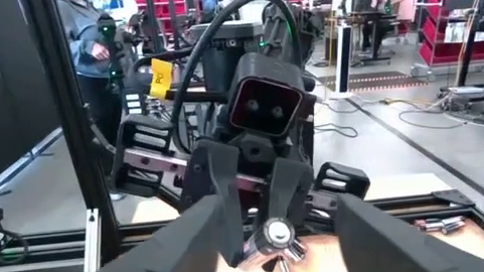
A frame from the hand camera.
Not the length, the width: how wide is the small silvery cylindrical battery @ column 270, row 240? Best guess: 1.3 centimetres.
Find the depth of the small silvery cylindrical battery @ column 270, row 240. It's about 13.5 centimetres away.
